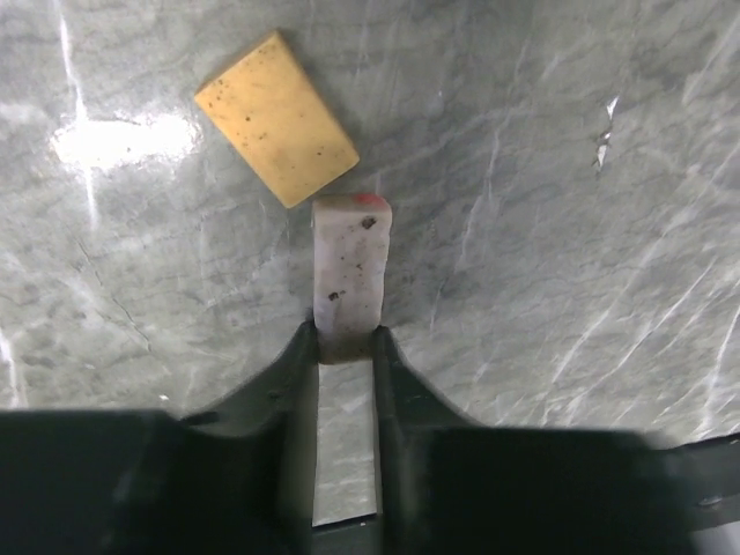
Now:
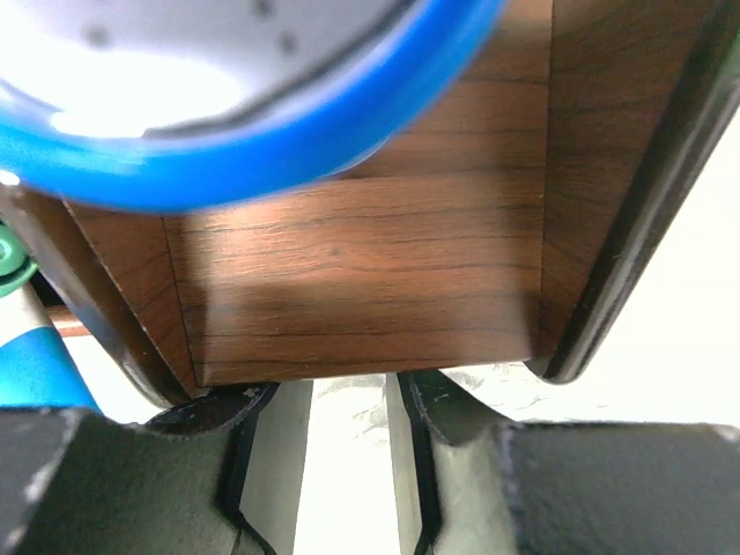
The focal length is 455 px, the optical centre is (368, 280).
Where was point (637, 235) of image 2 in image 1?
moved
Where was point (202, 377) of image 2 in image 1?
moved
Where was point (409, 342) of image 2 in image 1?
moved
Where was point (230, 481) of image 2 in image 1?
on the gripper
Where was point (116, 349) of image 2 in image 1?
moved
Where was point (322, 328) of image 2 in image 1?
moved
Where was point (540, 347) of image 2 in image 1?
moved
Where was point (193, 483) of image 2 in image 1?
on the gripper
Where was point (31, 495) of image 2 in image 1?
on the gripper
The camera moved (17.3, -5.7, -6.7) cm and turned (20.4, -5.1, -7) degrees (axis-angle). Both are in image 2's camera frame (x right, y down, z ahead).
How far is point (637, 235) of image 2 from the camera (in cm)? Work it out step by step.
Match in image 1: it moved, so can't triangulate
Depth ≈ 6.4 cm
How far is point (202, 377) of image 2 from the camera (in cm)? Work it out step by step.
Match in image 1: it moved, so can't triangulate
Depth ≈ 8.9 cm
